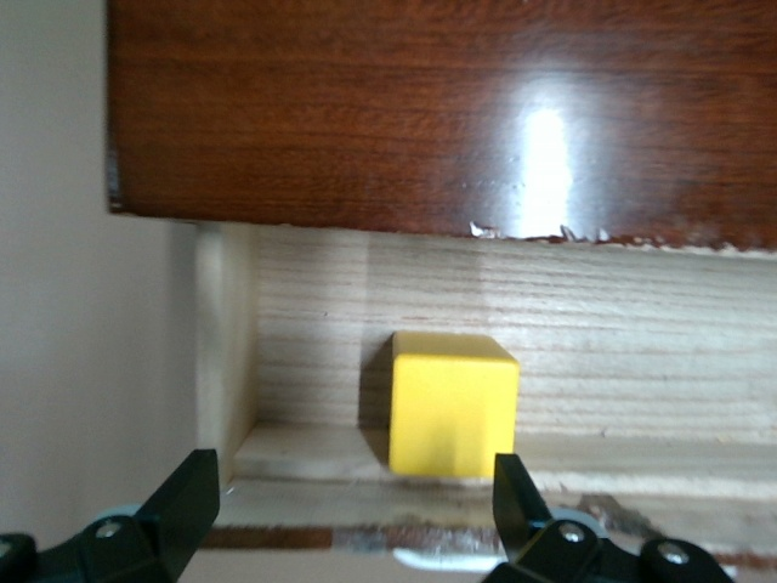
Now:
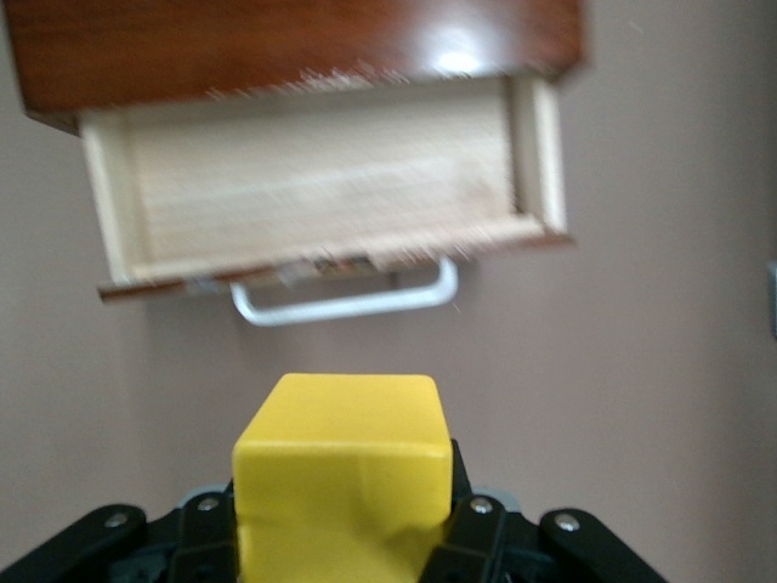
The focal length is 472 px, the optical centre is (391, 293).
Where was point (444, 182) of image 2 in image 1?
[736, 372]
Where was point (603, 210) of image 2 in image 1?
out of view
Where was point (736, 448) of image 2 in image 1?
out of view
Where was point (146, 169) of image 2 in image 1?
[271, 274]
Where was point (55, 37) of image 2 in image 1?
[197, 73]
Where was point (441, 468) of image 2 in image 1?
moved
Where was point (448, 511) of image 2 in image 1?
on the gripper
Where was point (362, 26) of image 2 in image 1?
out of view
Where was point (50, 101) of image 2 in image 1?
[160, 196]
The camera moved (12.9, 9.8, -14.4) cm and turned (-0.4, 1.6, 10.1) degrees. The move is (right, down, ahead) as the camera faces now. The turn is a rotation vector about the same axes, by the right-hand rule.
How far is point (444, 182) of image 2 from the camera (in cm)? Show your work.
Match in image 1: (736, 372)
Lens distortion: small
Without the rotation = (736, 372) rotated by (0.4, -1.6, -10.1) degrees = (724, 308)
Shift in x = 724 - 444 = 280 px
Pixels from centre = 724 - 391 = 333 px
Depth = (focal length * move right - pixels from centre * move ahead) / shift = (472 * 12.9 - 333 * (-14.4)) / 280 = (6088.8 - (-4795.2)) / 280 = 10884 / 280 = 38.9 cm
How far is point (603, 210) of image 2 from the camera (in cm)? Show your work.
Match in image 1: out of view, so can't triangulate
Depth: about 52.5 cm
